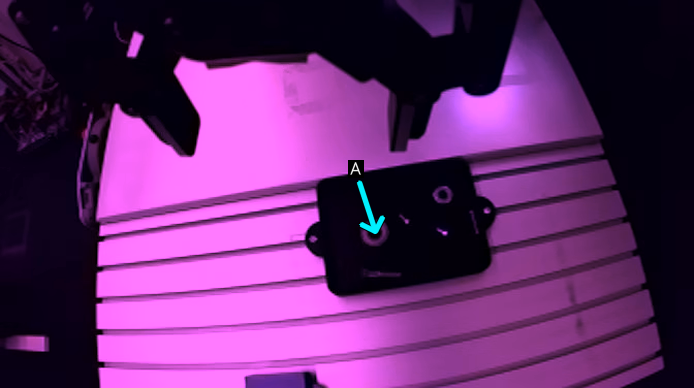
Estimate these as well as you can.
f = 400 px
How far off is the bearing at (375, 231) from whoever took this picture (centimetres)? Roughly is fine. 49 cm
